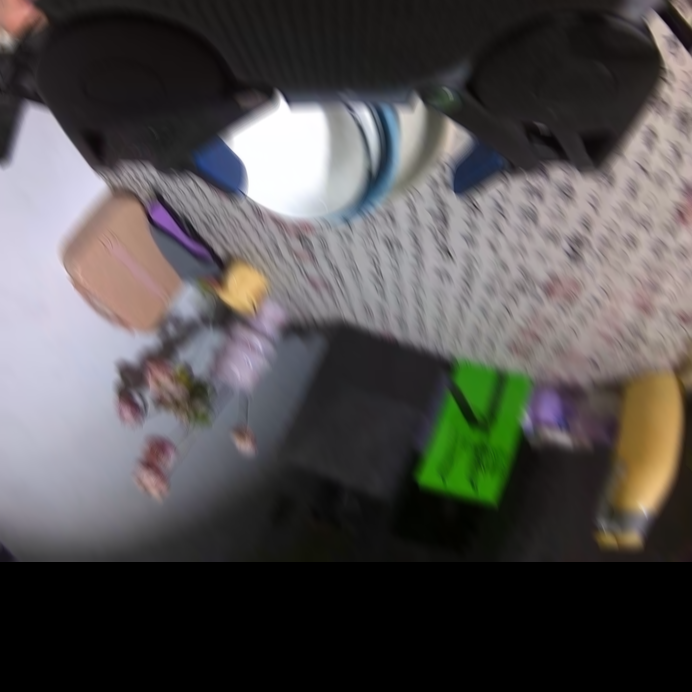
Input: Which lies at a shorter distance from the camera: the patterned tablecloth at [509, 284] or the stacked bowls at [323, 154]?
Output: the stacked bowls
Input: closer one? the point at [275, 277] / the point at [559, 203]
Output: the point at [559, 203]
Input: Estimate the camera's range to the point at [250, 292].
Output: 67.6cm
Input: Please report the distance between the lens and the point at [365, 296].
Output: 57.6cm
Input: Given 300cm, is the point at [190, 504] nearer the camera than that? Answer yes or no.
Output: yes
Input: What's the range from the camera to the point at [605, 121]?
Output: 5.2cm
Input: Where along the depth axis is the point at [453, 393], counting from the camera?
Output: 61.7cm
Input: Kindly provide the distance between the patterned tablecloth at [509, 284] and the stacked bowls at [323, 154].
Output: 28.8cm
